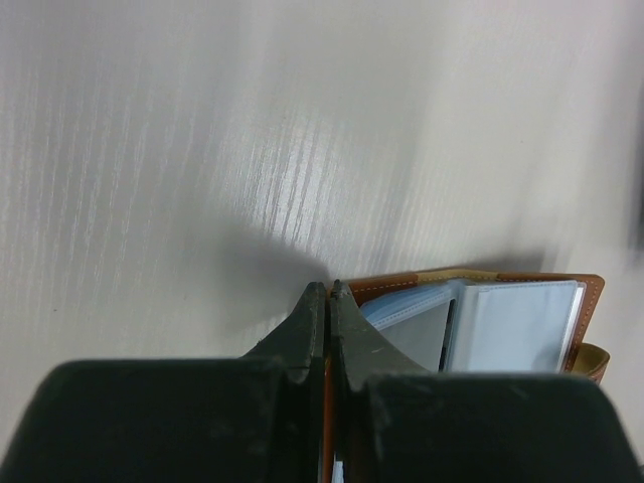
[request] So how far away from us is the surface at (62, 78) in this picture? Measure in centimeters.
[reply] 9.8
[request] Tell me how far into the scene the surface at (34, 376) sits, measured from the camera. Measure in centimeters.
[reply] 11.5
[request] how much farther is the surface at (457, 257) compared to the surface at (440, 86)
Measure in centimeters.
[reply] 3.2
[request] Is the surface at (55, 65) or is the surface at (254, 306) the farther one from the camera?
[reply] surface at (254, 306)
[request] The surface at (172, 283) is less than 20 centimetres from camera, true? Reply YES or NO.
[reply] YES
[request] need distance the surface at (172, 283) to the surface at (55, 65)
Measure in centimeters.
[reply] 6.6
